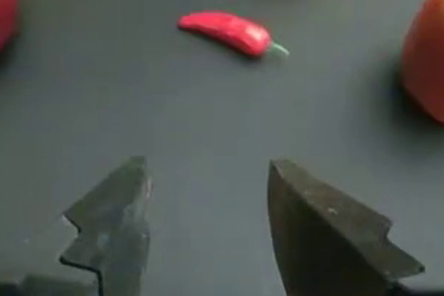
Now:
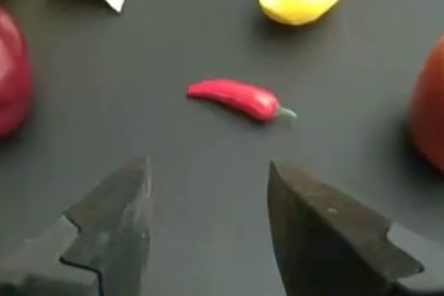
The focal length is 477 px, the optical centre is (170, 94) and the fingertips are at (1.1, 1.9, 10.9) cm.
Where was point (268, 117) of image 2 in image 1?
[260, 53]
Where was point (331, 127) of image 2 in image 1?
[323, 66]
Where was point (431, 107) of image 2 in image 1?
[426, 48]
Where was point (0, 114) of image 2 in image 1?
out of view
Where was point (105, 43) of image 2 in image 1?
out of view
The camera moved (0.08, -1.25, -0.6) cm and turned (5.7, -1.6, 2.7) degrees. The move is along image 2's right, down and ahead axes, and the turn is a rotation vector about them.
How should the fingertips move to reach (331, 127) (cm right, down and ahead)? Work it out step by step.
In image 1: (323, 66)
Lens distortion: small
Corrected for the turn = (323, 66) rotated by (-5.7, 1.6, -2.7) degrees = (337, 106)
Shift in y = 106 - 127 = -21 px
Pixels from centre = 106 - 94 = 12 px
Depth = (focal length × move down - pixels from centre × move ahead) / shift = (477 × (-1.25) - 12 × (-0.6)) / (-21) = (-596.25 - (-7.2)) / (-21) = -589.05 / (-21) = 28.0 cm
Right of the camera = (x - centre x) × depth / focal length = (331 - 170) × 28.0 / 477 = 9.5 cm
Down from the camera = (y - centre y) × depth / focal length = (127 - 94) × 28.0 / 477 = 1.9 cm
Offset = (right, down, depth) - fingertips = (9.5, 1.9, 28.0) - (1.1, 1.9, 10.9) = (8.4, 0.0, 17.1) cm
Between the fingers? no
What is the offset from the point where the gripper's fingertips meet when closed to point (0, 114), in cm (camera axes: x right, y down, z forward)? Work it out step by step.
In image 1: out of view, so can't triangulate
Estimated depth ≈ 24.2 cm
Right of the camera = (x - centre x) × depth / focal length = (0 - 170) × 24.2 / 477 = -8.6 cm
Down from the camera = (y - centre y) × depth / focal length = (114 - 94) × 24.2 / 477 = 1.0 cm
Offset = (right, down, depth) - fingertips = (-8.6, 1.0, 24.2) - (1.1, 1.9, 10.9) = (-9.7, -0.9, 13.3) cm
Between the fingers? no
